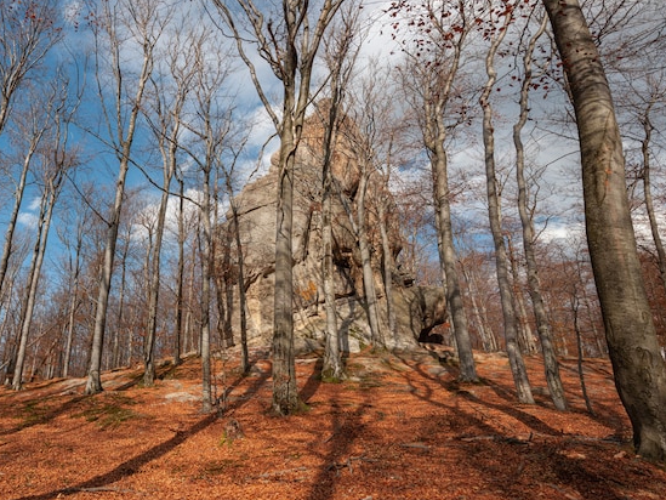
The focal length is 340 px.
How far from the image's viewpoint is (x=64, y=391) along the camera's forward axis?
10.3 metres

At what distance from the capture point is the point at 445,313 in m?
22.3

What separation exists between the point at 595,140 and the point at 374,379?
10.0 m

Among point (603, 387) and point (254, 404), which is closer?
point (254, 404)

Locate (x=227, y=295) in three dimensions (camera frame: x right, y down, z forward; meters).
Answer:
(-6.08, 2.62, 19.34)

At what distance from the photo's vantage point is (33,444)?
18.2 ft

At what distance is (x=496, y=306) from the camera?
40.7 m

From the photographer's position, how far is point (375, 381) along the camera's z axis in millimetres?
11364

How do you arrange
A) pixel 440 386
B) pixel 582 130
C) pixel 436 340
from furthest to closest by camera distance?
pixel 436 340
pixel 440 386
pixel 582 130

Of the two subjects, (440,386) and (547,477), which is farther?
(440,386)

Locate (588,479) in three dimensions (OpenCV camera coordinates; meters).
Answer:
(2.15, 1.93, 2.92)

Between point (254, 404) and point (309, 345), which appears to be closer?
point (254, 404)

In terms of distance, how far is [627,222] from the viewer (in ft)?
11.0

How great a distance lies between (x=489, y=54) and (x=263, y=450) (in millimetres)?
11693

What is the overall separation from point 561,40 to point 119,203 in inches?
467

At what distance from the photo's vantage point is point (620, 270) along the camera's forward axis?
3.25 meters

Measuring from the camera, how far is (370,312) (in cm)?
1677

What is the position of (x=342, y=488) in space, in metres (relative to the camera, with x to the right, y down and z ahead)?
(0.09, 2.27, 3.24)

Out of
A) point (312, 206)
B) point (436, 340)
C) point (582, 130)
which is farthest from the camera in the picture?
point (436, 340)

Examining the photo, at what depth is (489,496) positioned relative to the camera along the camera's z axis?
2.83 meters

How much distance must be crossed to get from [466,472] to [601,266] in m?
2.42

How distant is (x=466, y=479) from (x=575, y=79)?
430cm

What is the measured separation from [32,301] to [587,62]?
1663 centimetres
